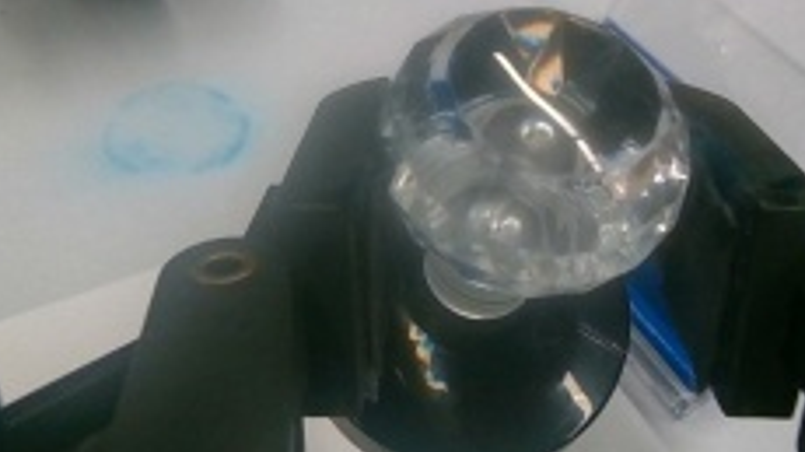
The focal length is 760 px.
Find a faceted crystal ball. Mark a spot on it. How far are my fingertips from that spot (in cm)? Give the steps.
Where the fingertips would meet: pixel (520, 166), depth ≈ 11.2 cm
Faceted crystal ball: pixel (537, 131), depth ≈ 8.2 cm
Forward = object depth − fingertip depth = 8.2 − 11.2 = -3.0 cm
Right of the fingertips ≈ -0.1 cm
Down from the fingertips ≈ -0.6 cm
Total distance = √(forward² + right² + down²) = √((-3.0)² + (-0.1)² + (-0.6)²) = 3.1 cm
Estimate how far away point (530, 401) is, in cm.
10.3
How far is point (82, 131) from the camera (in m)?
0.261
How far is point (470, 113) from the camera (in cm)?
8.3
